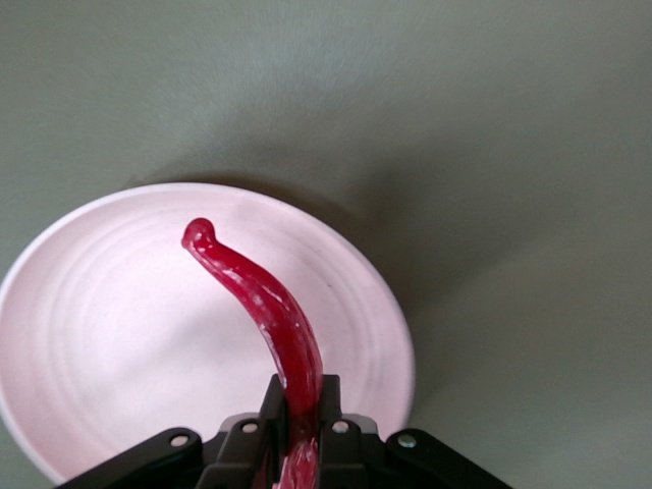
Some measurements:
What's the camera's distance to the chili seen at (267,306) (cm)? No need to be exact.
13
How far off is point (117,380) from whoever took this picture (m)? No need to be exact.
0.21
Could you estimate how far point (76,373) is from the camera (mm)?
200
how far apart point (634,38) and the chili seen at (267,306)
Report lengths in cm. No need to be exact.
19
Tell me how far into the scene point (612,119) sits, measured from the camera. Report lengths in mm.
180
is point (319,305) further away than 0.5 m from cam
No
